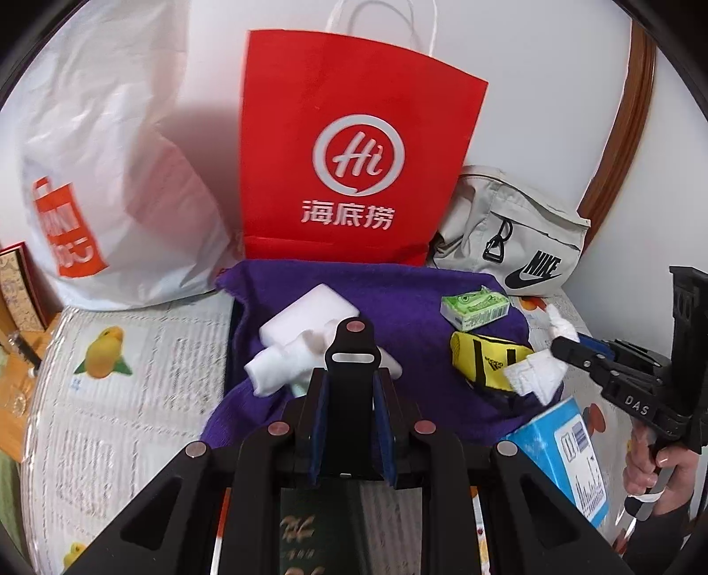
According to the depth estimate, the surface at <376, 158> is 22.9 centimeters from the camera.
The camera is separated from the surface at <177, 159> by 17.9 centimeters.
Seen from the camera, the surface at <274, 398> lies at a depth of 20.3 centimeters.
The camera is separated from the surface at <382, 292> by 32.7 centimeters.
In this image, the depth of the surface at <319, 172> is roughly 23.4 centimeters.
